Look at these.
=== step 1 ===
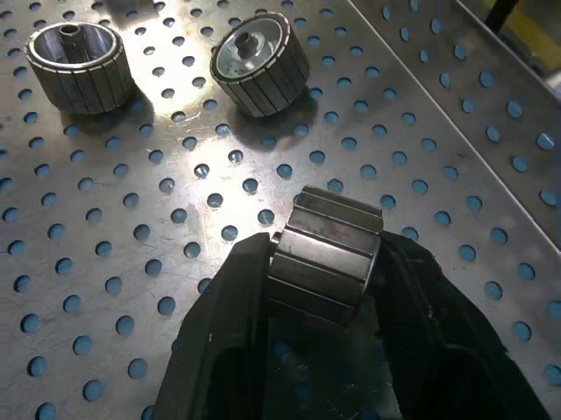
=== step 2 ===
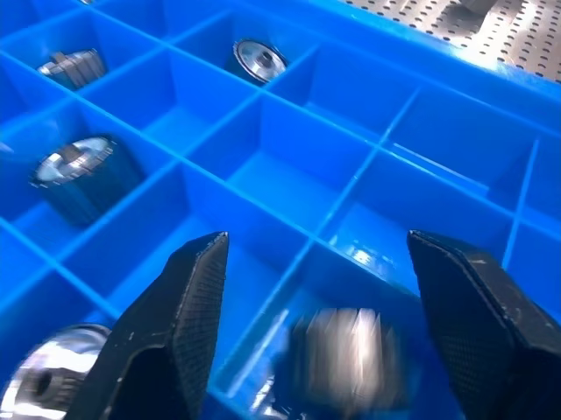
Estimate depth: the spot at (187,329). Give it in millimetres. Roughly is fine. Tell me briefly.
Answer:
67 mm from the camera.
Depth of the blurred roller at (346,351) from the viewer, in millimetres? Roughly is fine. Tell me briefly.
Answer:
93 mm.
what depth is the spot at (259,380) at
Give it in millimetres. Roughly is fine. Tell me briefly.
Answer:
Roughly 113 mm from the viewpoint.
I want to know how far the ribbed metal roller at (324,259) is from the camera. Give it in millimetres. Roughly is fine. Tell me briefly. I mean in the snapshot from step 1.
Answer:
Estimated at 89 mm.
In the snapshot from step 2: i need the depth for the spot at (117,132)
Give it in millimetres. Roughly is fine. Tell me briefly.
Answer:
Somewhere near 147 mm.
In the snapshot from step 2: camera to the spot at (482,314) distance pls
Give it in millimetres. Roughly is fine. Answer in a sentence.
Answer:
It's 66 mm away.
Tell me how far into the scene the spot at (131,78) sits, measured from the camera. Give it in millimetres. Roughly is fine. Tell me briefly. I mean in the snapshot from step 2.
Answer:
Depth: 167 mm.
